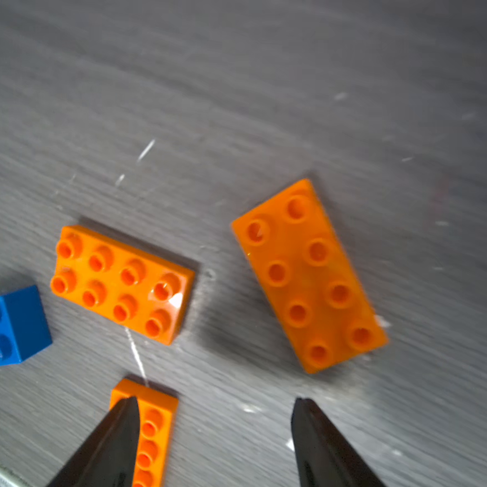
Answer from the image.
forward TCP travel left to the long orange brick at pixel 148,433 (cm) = 1.7
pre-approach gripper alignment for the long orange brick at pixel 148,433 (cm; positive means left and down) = (3.5, 3.9)
